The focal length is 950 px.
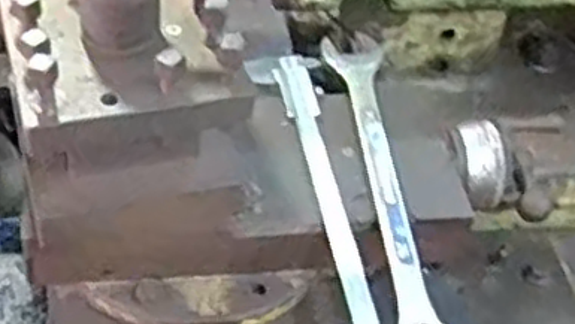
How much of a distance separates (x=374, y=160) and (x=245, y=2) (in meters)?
0.288

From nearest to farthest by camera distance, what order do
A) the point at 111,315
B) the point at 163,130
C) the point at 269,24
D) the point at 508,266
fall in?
1. the point at 163,130
2. the point at 111,315
3. the point at 508,266
4. the point at 269,24

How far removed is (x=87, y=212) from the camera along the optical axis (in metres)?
0.620

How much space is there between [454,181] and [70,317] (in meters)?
0.290

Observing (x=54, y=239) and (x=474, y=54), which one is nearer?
(x=54, y=239)

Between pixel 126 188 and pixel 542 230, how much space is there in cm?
40.5

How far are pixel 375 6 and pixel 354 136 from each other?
0.547 ft

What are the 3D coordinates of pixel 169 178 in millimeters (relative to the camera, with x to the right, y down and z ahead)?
(-78, 11, 622)

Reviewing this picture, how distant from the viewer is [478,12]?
0.839 metres

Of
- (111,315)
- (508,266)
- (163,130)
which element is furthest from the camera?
(508,266)

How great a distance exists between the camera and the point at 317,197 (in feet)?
2.210

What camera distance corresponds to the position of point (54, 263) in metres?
0.635

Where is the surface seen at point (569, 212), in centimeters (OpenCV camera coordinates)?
(25.7, 4.6, 87.4)

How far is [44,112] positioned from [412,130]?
0.316 meters

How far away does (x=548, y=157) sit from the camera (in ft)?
2.742

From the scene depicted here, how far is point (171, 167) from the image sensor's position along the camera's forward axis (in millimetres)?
619

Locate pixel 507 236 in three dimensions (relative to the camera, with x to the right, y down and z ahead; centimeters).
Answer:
(19.5, 6.6, 84.9)

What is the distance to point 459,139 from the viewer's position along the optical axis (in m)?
0.720

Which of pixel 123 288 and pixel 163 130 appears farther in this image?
pixel 123 288

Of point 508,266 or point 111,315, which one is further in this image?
point 508,266

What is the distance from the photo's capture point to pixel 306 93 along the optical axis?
74.2 cm

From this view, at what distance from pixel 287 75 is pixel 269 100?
3.4 cm

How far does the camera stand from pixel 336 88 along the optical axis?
748mm
